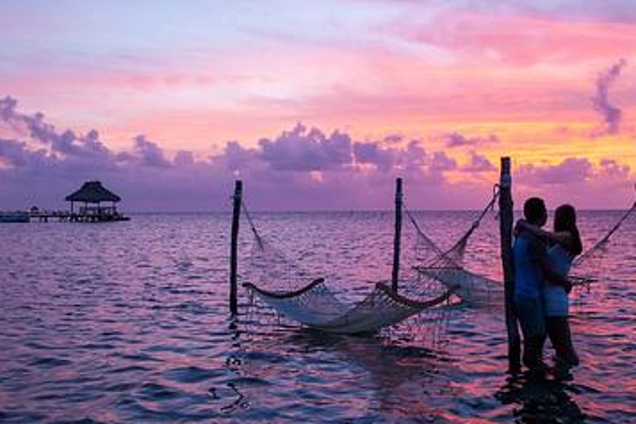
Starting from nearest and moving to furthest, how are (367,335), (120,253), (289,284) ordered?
(367,335) < (289,284) < (120,253)

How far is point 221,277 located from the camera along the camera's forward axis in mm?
29368

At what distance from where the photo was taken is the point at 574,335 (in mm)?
15158

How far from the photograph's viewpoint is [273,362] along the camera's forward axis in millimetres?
12770

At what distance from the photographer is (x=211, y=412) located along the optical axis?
947 centimetres

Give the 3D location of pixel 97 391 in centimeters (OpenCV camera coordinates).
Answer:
(-345, 278, 1048)

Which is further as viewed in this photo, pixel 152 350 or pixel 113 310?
pixel 113 310

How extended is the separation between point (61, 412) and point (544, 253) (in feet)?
24.0

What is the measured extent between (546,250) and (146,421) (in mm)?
6236

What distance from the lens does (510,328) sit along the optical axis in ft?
37.2

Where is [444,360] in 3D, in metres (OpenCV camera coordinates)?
(2.41, 2.82, 12.77)

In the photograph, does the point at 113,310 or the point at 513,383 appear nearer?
the point at 513,383

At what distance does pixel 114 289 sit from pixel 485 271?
17188mm

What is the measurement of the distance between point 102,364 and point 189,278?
16.2 m

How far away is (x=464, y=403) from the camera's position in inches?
386

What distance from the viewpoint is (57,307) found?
19528mm

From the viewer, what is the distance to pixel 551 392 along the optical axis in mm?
10186

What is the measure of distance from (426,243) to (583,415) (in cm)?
1106

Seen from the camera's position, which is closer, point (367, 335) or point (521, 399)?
point (521, 399)

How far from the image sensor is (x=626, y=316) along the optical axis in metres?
17.8

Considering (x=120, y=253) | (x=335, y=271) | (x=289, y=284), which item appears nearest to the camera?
(x=289, y=284)

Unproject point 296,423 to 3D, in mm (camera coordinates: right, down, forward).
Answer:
(-286, 2807, 9002)

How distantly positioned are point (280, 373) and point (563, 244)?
534 cm
